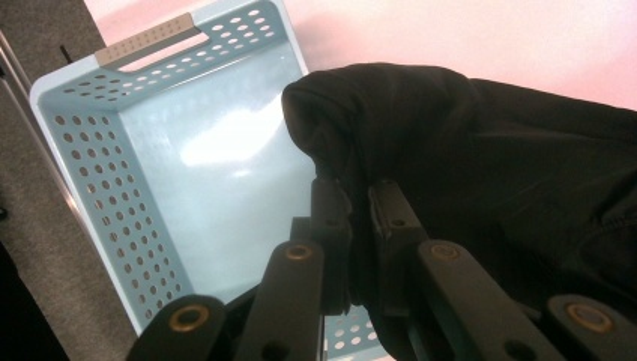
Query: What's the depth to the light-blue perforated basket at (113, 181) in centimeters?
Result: Approximately 29.1 centimetres.
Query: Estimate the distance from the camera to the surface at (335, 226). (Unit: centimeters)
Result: It's roughly 8.2 centimetres from the lens.
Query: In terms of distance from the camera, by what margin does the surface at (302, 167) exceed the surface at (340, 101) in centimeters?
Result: By about 19.9 centimetres.
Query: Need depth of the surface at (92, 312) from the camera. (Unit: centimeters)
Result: Looks like 103.9 centimetres.
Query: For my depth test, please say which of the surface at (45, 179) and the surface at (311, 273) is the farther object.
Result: Farther: the surface at (45, 179)
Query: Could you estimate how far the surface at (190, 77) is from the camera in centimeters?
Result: I'd say 31.2 centimetres.
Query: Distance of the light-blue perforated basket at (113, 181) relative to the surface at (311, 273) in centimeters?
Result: roughly 29.1 centimetres
